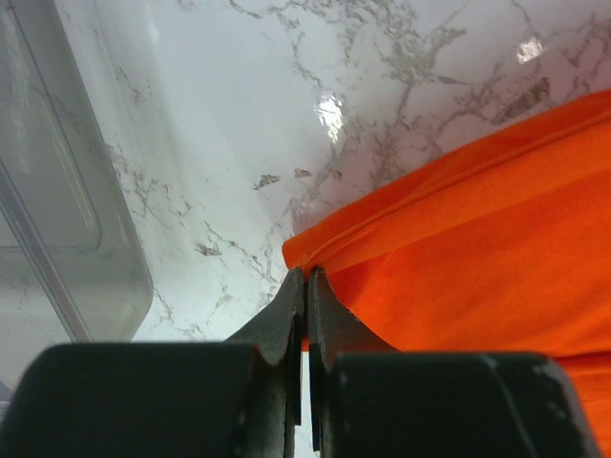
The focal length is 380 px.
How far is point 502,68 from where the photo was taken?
0.517 feet

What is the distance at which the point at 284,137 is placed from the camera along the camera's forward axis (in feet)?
0.625

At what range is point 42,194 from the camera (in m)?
0.238

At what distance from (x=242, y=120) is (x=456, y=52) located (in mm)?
105

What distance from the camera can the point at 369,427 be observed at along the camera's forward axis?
0.030 meters

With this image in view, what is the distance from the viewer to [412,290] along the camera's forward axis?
21.4 cm

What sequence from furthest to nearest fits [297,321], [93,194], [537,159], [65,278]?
[65,278] > [93,194] > [537,159] > [297,321]

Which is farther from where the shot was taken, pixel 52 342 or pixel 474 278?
pixel 52 342

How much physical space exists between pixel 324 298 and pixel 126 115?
162mm

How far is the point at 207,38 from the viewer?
0.576 ft

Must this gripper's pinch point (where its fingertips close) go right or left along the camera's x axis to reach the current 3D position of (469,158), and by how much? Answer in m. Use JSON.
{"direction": "right", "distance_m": 0.071}

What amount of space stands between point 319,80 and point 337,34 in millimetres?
21

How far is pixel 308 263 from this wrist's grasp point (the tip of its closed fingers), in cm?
0.6

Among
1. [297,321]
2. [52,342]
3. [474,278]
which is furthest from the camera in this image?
[52,342]

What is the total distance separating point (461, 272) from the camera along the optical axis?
20.5 centimetres

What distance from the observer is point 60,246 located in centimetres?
25.6

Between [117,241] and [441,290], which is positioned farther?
[117,241]

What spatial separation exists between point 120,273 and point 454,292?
21.5 centimetres

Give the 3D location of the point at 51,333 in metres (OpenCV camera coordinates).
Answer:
(-0.214, 0.085, 0.305)

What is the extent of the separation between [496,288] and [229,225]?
0.509 feet

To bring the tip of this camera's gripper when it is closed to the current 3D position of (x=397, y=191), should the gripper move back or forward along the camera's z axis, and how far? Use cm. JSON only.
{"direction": "forward", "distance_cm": 2.4}

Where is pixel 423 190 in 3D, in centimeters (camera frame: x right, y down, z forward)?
(4.9, -1.7, 16.3)

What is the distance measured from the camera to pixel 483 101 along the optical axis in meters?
0.165

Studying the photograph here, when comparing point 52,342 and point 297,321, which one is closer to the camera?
point 297,321

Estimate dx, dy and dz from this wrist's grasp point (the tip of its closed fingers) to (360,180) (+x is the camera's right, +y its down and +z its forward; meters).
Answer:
(0.027, -0.044, 0.044)

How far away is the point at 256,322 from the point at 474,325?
0.170 m

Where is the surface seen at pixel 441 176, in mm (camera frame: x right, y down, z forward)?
(58, -24, 165)
